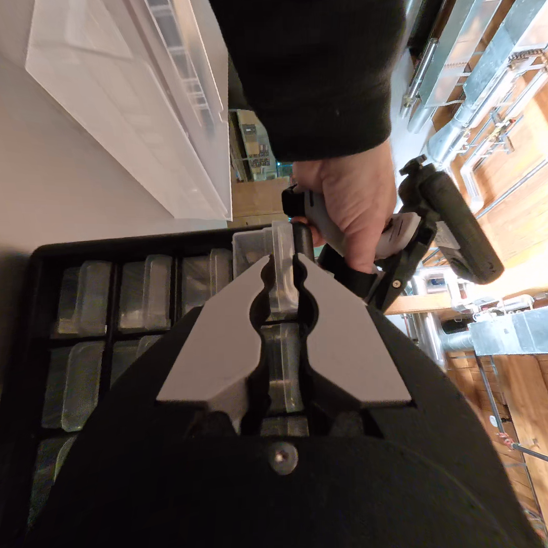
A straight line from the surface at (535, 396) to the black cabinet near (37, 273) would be 389.3 centimetres long.
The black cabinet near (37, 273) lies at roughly 19.2 centimetres from the camera.
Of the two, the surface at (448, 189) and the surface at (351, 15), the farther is the surface at (448, 189).
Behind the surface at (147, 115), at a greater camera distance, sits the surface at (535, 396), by 222.7 centimetres.
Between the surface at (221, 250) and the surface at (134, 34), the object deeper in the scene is the surface at (134, 34).
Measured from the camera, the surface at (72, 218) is 24.8 centimetres away.
